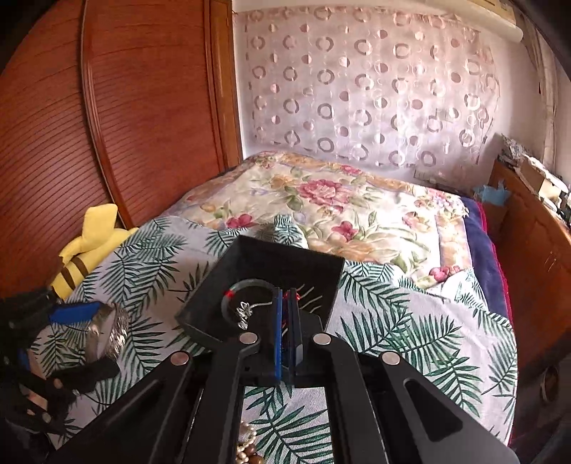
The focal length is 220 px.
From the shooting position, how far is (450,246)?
0.698 meters

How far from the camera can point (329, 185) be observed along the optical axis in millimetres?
1083

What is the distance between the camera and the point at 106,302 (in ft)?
0.811

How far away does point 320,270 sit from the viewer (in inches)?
9.20

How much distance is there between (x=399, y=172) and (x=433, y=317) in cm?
184.7

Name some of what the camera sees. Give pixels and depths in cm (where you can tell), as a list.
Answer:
- black box (286,246): 24.0 cm
- dark bangle (246,284)
- silver chain (244,311)
- wooden headboard (107,125)
- yellow plush toy (89,243)
- floral quilt (339,207): 92.0 cm

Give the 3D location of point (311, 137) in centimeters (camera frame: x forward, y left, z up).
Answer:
(186.6, -25.2, 95.7)

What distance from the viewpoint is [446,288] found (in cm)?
52.5

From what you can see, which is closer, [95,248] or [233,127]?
[95,248]

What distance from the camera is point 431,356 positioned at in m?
0.175

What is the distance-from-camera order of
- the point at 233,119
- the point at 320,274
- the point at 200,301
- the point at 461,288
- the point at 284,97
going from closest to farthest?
the point at 200,301 < the point at 320,274 < the point at 461,288 < the point at 284,97 < the point at 233,119

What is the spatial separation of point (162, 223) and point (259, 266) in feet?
0.851

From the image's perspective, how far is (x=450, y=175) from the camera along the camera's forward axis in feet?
4.763

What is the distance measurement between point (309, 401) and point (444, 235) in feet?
2.962

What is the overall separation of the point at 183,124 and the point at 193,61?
365 millimetres

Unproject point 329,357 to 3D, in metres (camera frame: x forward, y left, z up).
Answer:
(0.068, -0.016, -0.041)

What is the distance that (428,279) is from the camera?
0.585 metres

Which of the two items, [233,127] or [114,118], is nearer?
[114,118]
